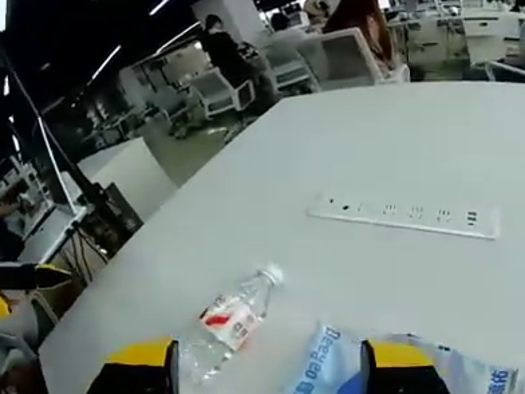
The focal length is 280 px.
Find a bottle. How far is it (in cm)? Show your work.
Pixel: (235, 315)
Endpoints: (212, 303), (247, 337)
Size in pixels = √((247 − 212)² + (337 − 303)²) = 49 px
True size ≈ 5.6 cm
Depth = focal length × true size ÷ size in pixels = 280 × 5.6 ÷ 49 = 32.0 cm
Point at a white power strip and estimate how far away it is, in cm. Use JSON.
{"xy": [476, 221], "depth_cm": 30.0}
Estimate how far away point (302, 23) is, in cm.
294.6
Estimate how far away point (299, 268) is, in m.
0.382
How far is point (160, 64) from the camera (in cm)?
461.9
